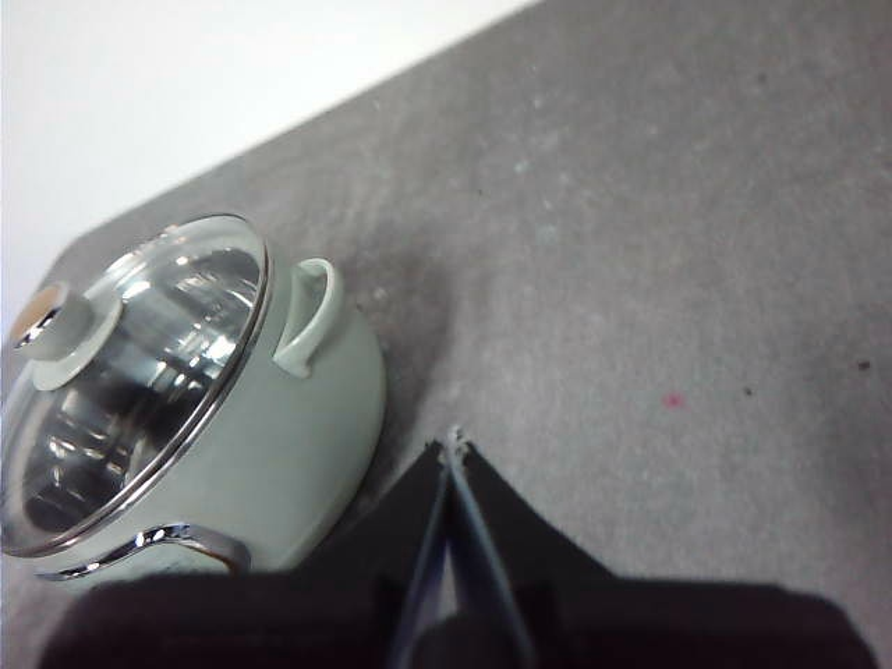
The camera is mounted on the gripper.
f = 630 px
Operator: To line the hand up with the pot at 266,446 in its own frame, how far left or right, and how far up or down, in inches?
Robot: 4.1 in left, 4.3 in down.
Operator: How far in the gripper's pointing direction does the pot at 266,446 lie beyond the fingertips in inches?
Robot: 7.2 in.
